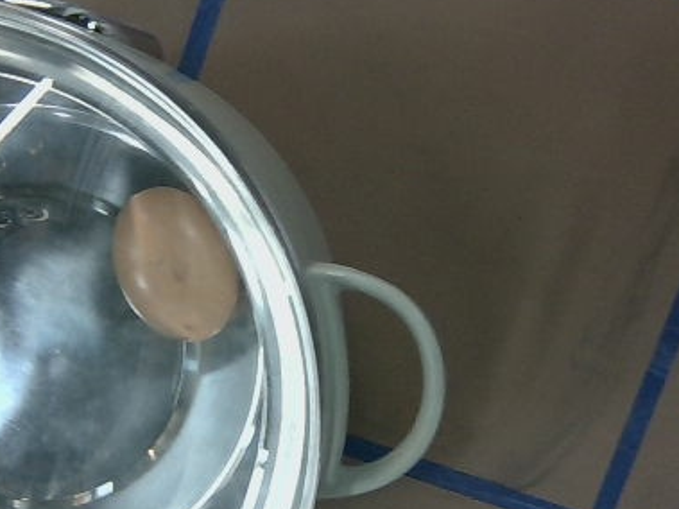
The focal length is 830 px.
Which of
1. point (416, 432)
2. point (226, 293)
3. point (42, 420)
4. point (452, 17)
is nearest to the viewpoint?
point (416, 432)

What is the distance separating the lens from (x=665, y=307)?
37.4cm

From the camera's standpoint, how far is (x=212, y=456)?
0.309 metres

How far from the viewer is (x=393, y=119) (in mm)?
368

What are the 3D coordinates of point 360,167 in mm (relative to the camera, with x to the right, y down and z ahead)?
(9, -39, 370)

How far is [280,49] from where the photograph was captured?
1.201 feet

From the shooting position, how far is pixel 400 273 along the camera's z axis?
14.70 inches

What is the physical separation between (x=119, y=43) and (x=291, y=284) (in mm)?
88

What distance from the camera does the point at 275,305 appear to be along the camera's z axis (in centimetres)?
24.5

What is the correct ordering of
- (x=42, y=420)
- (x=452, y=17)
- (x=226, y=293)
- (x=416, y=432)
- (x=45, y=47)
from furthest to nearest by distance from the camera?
(x=452, y=17), (x=42, y=420), (x=226, y=293), (x=416, y=432), (x=45, y=47)

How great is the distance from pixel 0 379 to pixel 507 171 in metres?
0.232

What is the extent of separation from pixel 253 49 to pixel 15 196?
121 millimetres

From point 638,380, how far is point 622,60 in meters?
0.143

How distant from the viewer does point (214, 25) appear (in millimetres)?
366

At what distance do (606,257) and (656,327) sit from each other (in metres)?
0.039

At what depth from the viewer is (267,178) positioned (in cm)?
25.4

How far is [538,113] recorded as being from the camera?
1.207 ft

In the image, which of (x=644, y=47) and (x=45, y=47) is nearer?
(x=45, y=47)

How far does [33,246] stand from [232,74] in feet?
0.375

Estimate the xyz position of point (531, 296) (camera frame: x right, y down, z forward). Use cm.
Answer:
(8.6, 1.9, 37.4)

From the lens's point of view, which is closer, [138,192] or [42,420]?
[138,192]

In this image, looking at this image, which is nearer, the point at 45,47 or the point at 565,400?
the point at 45,47

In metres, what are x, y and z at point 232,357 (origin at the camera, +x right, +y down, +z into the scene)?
(-0.041, 0.039, 0.310)
